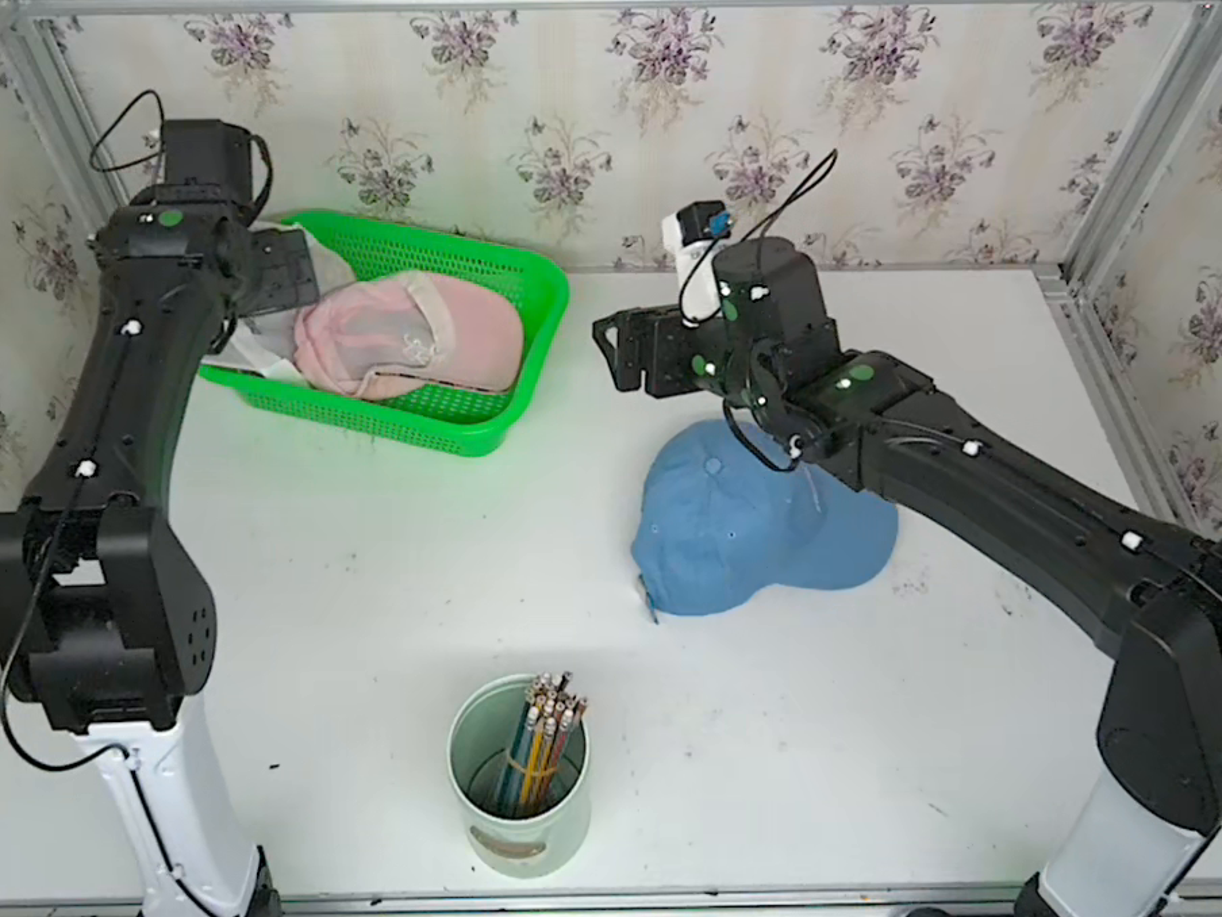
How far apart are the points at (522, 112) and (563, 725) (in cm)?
68.0
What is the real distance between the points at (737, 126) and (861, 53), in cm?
15.3
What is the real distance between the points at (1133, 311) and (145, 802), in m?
1.155
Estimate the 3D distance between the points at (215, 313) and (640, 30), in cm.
59.7
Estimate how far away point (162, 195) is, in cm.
68.2
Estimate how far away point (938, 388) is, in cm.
61.2
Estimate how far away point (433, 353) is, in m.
1.129
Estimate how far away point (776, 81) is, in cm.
109.0
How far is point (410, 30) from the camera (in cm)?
103.3
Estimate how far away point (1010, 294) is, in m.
1.244
